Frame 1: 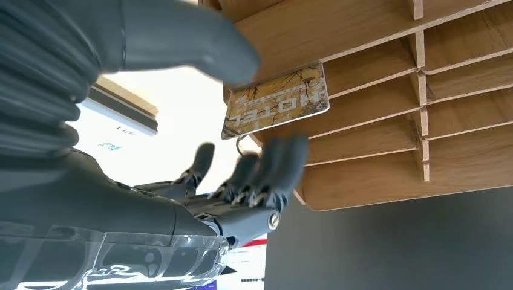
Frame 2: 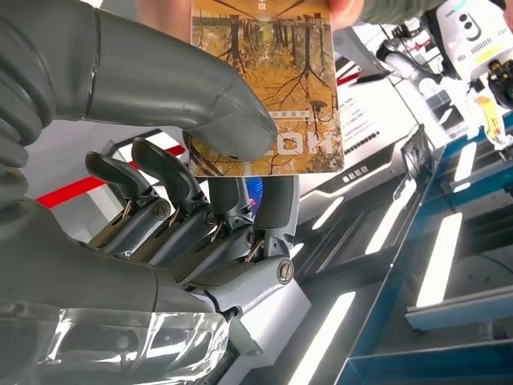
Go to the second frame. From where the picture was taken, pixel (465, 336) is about 88.0 inches away.
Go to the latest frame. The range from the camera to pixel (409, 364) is 84.6 inches.
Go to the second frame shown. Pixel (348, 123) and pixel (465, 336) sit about 198.9 inches from each other.
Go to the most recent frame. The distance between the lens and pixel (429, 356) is 80.9 inches.
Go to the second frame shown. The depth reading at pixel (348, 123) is 264.2 inches.
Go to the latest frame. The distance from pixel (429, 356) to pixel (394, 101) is 210.1 inches.
